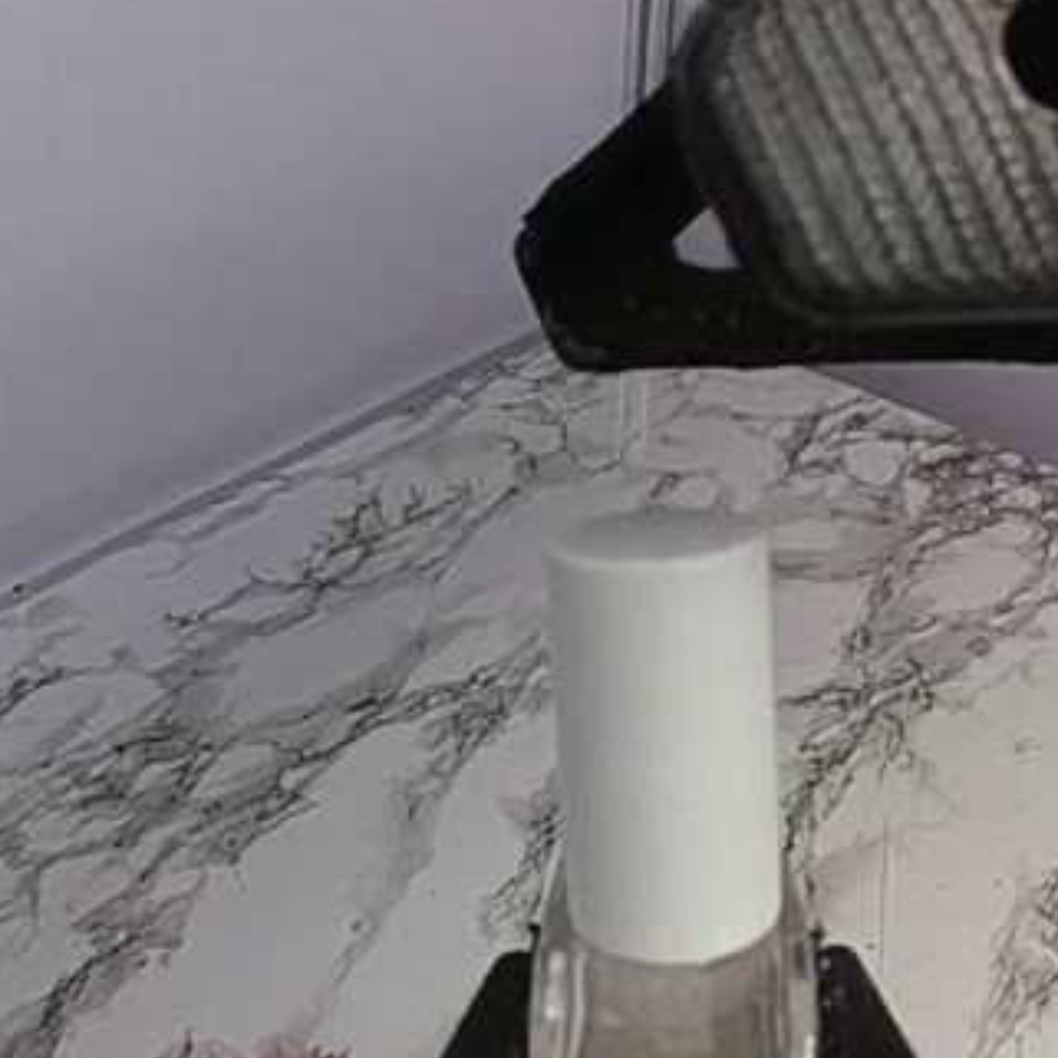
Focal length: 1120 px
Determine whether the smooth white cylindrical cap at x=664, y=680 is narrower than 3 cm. Yes
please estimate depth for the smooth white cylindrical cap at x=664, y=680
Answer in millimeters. 70 mm
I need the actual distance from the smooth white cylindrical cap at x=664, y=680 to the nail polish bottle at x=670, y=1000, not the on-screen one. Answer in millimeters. 25 mm
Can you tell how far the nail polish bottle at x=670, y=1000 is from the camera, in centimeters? 7.3 cm
